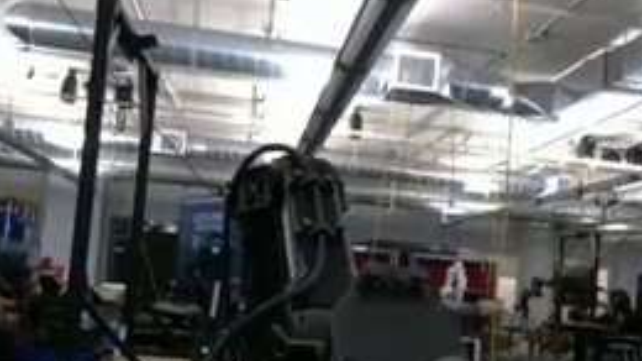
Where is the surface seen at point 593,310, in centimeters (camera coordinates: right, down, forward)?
(186.5, 88.0, 526.0)

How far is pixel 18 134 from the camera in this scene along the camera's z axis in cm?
554.3

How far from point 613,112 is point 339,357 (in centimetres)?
536.1

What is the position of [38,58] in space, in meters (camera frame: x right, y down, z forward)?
(-1.858, -0.795, 5.657)

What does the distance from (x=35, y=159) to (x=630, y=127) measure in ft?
13.093

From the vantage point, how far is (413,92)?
5.446 metres

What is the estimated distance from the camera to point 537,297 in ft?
17.567

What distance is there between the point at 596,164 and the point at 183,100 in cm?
284.2

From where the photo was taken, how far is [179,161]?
5.559 meters

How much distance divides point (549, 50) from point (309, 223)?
5.028 m

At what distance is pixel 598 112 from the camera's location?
209.76 inches

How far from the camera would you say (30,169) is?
5549mm

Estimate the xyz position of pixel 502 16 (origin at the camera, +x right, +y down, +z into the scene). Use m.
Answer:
(1.106, -0.988, 4.879)

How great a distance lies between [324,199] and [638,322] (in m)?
5.189

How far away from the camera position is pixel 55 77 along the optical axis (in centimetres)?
565.9

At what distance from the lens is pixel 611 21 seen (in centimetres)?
480.6

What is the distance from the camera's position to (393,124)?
5.538 metres

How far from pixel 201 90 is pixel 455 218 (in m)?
1.931
